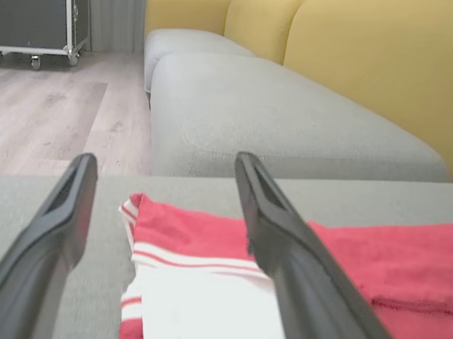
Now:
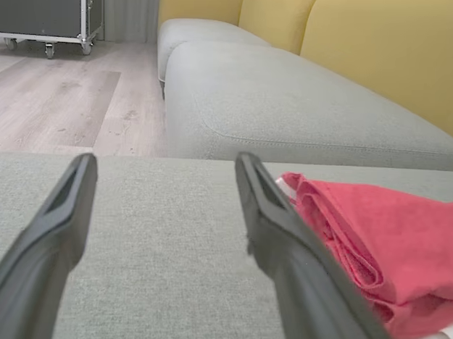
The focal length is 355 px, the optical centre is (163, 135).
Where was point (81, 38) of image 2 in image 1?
[67, 49]
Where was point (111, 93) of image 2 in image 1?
[98, 105]
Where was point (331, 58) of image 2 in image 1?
[313, 67]
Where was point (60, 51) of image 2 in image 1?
[46, 63]
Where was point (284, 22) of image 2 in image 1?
[267, 32]
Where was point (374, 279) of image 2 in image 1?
hidden
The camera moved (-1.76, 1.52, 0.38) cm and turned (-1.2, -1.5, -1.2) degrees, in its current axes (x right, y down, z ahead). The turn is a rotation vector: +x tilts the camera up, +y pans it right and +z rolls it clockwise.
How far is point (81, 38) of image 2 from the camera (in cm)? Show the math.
Match in image 1: (67, 49)
Lens distortion: small
Without the rotation = (67, 49) rotated by (1.2, 1.5, 1.2) degrees = (78, 40)
Shift in x = 78 - 81 = -3 px, too small to triangulate
Estimated depth ≈ 250.4 cm
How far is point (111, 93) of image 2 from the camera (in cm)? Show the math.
Match in image 1: (98, 105)
Lens distortion: small
Without the rotation = (98, 105) rotated by (1.2, 1.5, 1.2) degrees = (108, 96)
Shift in x = 108 - 111 = -3 px, too small to triangulate
Estimated depth ≈ 190.9 cm
